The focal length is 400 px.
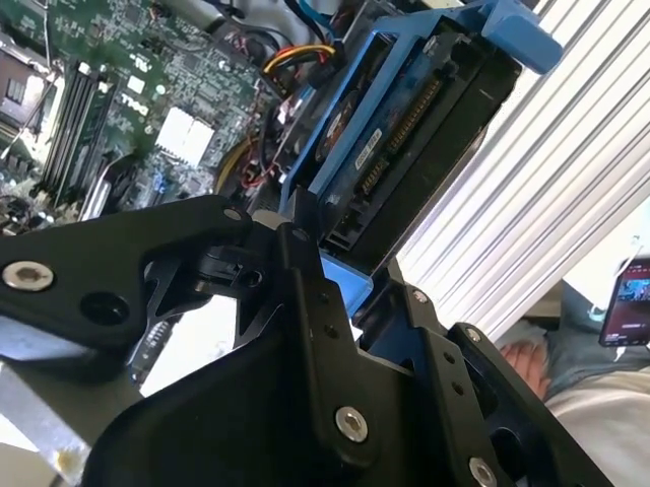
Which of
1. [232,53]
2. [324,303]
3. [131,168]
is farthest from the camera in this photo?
[131,168]

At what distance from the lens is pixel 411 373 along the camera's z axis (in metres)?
0.092

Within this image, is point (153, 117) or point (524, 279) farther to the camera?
point (524, 279)

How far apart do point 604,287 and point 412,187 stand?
636mm

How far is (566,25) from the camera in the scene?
36.1 cm

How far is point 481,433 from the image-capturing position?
7.5 centimetres

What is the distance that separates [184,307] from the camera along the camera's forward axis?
10.0cm

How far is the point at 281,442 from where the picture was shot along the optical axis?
64 mm

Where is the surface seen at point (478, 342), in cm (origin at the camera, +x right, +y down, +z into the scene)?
(4.3, 2.8, 11.1)

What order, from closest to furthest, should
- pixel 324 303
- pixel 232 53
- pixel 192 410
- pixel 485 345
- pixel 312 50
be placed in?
pixel 192 410 → pixel 324 303 → pixel 485 345 → pixel 312 50 → pixel 232 53

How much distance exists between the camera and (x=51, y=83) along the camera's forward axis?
372 millimetres

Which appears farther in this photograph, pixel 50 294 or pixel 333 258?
pixel 333 258

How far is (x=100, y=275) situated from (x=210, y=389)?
0.094ft

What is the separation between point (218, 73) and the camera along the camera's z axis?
0.368 metres

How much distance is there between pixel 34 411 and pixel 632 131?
0.507 metres

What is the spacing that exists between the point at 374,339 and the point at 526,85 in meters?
0.364

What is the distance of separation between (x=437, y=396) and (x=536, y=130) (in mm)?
402

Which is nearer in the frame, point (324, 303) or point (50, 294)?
point (50, 294)

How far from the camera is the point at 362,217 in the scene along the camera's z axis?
12.5cm

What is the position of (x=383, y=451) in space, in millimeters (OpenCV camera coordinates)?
(10, 36, 68)

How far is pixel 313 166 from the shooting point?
0.174 meters

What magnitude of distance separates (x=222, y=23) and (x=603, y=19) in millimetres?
341

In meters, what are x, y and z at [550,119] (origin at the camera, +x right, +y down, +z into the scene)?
(0.226, -0.123, 0.396)
